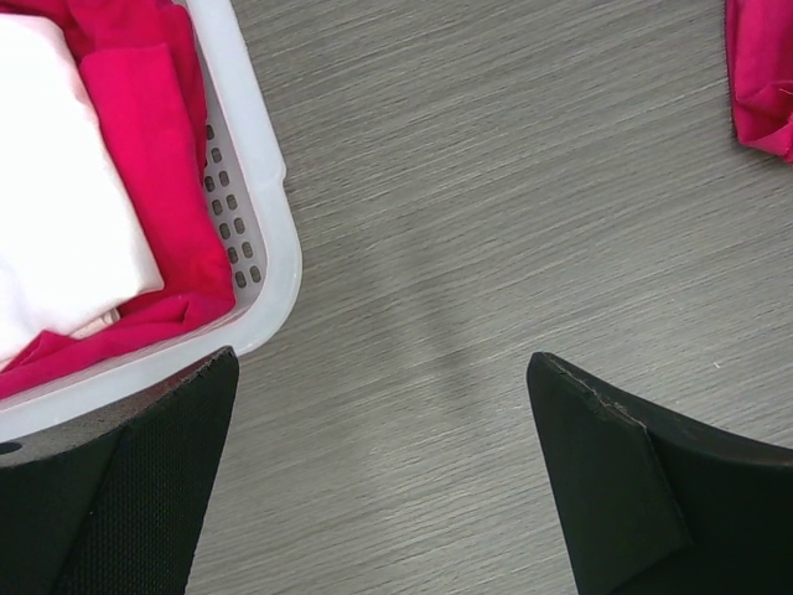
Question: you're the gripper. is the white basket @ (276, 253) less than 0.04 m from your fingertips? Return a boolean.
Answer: False

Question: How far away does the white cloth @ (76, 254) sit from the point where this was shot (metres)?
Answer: 0.241

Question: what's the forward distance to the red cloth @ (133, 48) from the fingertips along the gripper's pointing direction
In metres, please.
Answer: 0.187

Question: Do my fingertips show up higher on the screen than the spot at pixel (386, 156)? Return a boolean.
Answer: False

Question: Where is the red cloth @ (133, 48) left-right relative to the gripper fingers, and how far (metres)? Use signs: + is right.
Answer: -0.136

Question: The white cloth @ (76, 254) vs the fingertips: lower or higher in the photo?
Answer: Higher

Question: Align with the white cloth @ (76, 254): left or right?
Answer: left

